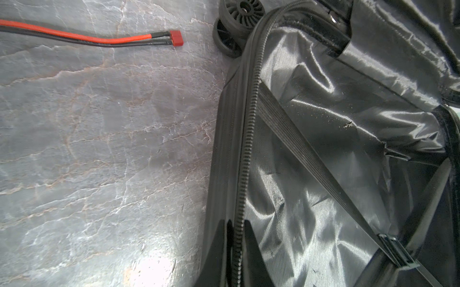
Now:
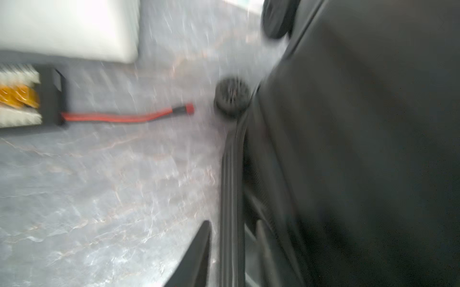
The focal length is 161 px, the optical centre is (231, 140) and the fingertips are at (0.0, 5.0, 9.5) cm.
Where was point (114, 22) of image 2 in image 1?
out of view
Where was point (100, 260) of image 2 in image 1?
[48, 238]
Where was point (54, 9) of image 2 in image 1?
out of view
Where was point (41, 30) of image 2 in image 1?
out of view
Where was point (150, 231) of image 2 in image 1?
[124, 199]
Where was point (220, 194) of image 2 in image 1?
[214, 153]
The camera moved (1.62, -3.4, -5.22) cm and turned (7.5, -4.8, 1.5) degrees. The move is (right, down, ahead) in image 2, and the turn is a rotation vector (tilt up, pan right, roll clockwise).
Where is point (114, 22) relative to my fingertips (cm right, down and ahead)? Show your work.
Same point in image 1: out of view, so can't triangulate
Estimated depth ~ 15.7 cm
Right of the camera ~ -11.5 cm
Down from the camera ~ -10.8 cm
From the fingertips = (right, down, depth) - fingertips = (-11.5, -10.8, 15.7) - (0.0, 5.0, 9.5) = (-11.5, -15.8, 6.2) cm
Is that point where the fingertips would close? no
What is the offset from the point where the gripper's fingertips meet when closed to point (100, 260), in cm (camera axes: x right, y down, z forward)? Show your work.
Same point in image 1: (48, 238)
Lens distortion: small
With the camera's turn undone = (48, 238) rotated by (-7.5, 4.8, -1.5) degrees = (65, 264)
Parallax in x = 65 - 100 = -35 px
Pixels from centre = 65 - 231 = -166 px
Depth = (focal length * move right - pixels from centre * move ahead) / parallax = (161 * 1.62 - (-166) * (-5.22)) / (-35) = (260.82 - 866.52) / (-35) = -605.7 / (-35) = 17.3 cm
Right of the camera ~ -14.2 cm
Down from the camera ~ 12.2 cm
From the fingertips = (right, down, depth) - fingertips = (-14.2, 12.2, 17.3) - (0.0, 5.0, 9.5) = (-14.2, 7.2, 7.8) cm
Is that point where the fingertips would close? no
